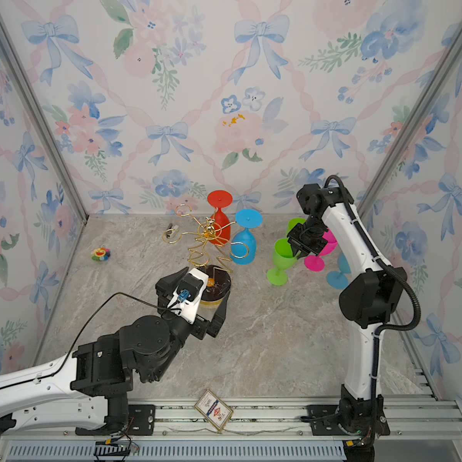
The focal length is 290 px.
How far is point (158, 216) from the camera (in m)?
1.23
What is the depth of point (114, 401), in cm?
66.7
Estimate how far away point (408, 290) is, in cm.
50.0
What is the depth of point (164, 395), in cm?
80.0
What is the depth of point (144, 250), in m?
1.12
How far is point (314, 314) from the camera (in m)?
0.95
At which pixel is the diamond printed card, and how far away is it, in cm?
(209, 404), 76.5 cm
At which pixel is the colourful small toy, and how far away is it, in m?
(100, 254), 1.089 m
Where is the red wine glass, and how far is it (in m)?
(218, 199), 0.860 m
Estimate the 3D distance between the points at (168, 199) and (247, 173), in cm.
34.3
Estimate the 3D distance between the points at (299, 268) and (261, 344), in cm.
33.3
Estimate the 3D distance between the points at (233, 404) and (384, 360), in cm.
47.6
